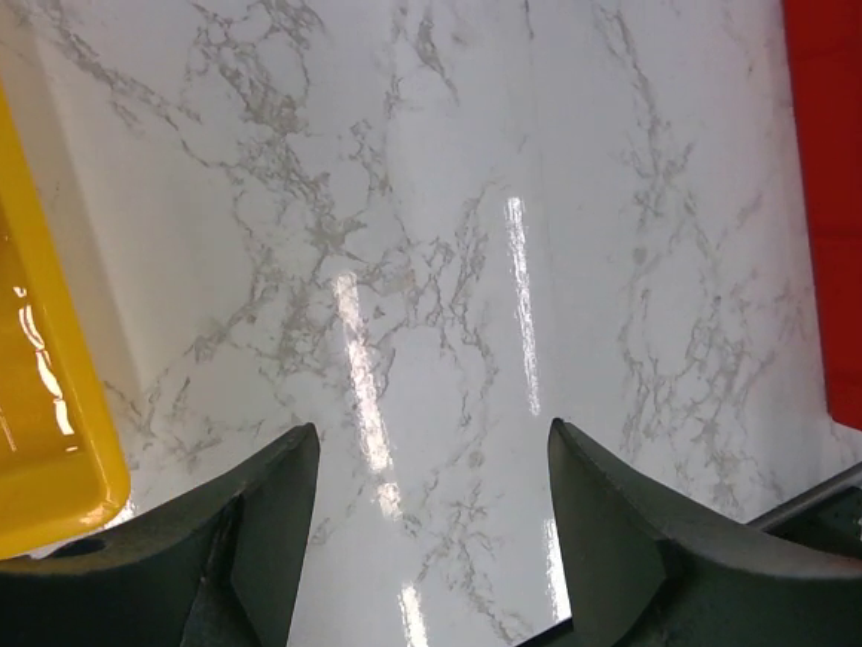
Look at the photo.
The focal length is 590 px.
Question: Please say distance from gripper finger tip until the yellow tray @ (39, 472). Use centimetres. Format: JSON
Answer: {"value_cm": 23.4}

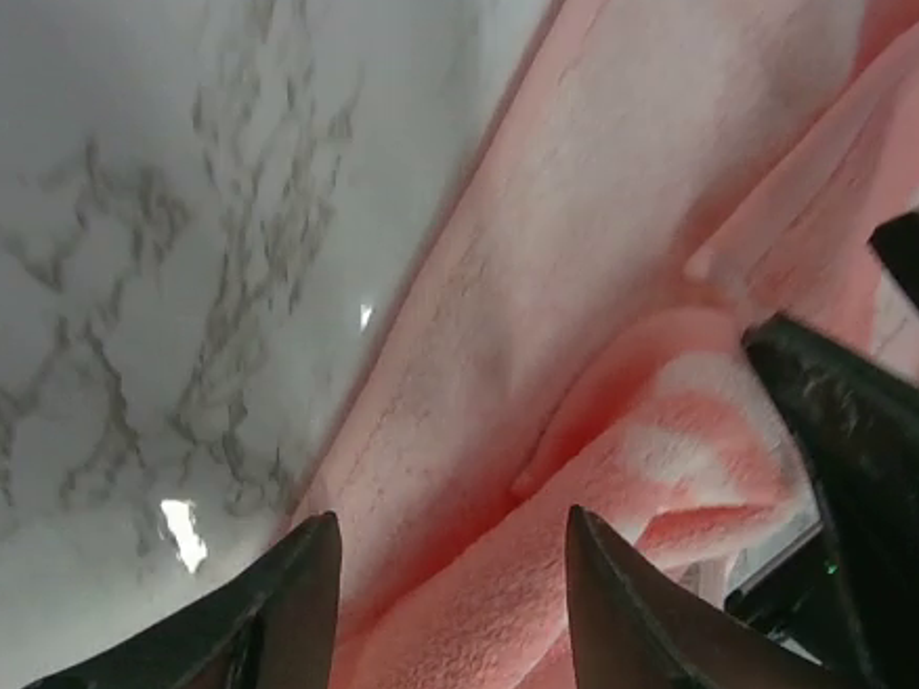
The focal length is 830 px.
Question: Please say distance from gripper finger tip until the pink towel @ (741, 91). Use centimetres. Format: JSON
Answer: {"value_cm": 10.9}

